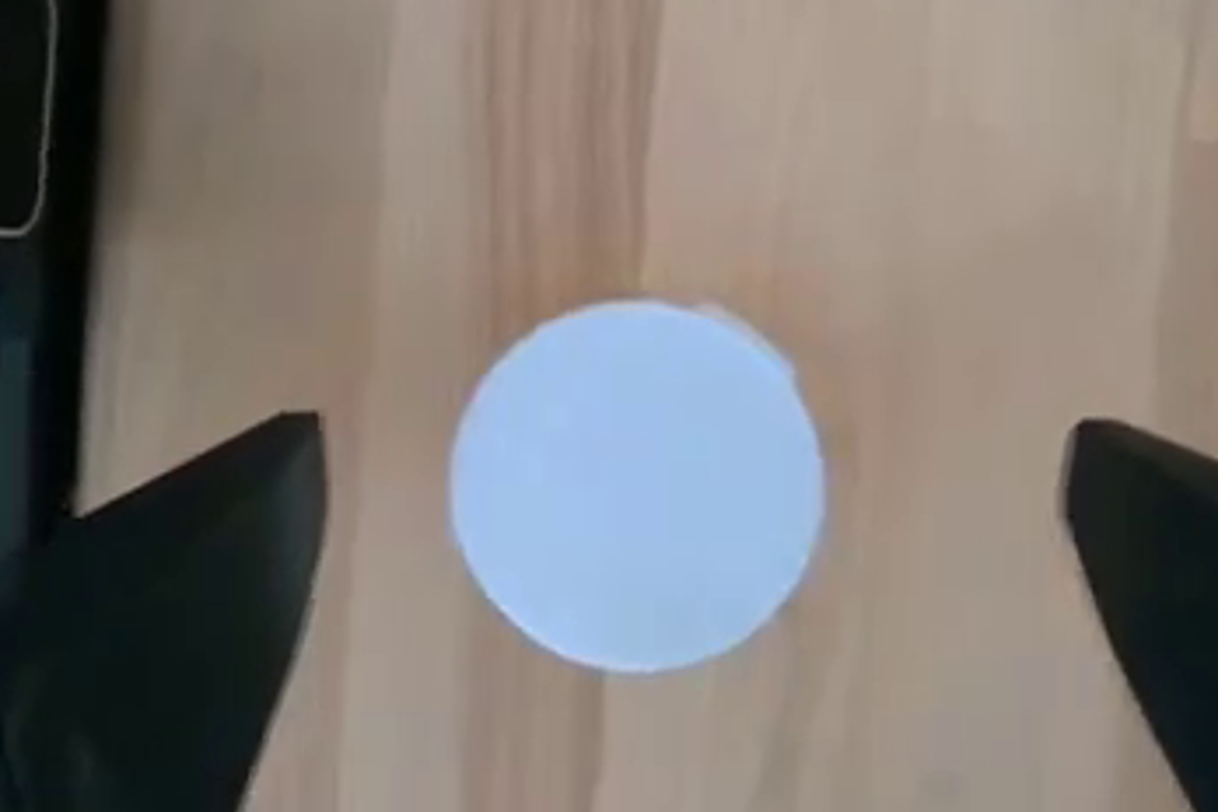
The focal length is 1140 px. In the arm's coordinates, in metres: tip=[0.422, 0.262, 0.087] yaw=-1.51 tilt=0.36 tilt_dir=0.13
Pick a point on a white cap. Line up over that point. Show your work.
White cap: pixel (642, 488)
Going straight down, the gripper lands at: (686, 425)
Error right in the image: about -0.005 m
Error up in the image: about -0.007 m
Image right, in the arm's axes = (cos(yaw), sin(yaw)) = (cos(-1.51), sin(-1.51)) = (0.061, -0.998)
Image up, in the arm's axes = (-sin(yaw), cos(yaw)) = (0.998, 0.061)
Move = error right * image right + error up * image up = -0.005 * (0.061, -0.998) + (-0.007) * (0.998, 0.061) = (-0.007, 0.005) m
New position = tip + move = (0.422, 0.262) + (-0.007, 0.005) = (0.415, 0.267) m
Length of the move = sqrt((-0.007)^2 + 0.005^2) = 0.009 m
Lined up already (within 0.02 m)? 0.009 < 0.02, so yes
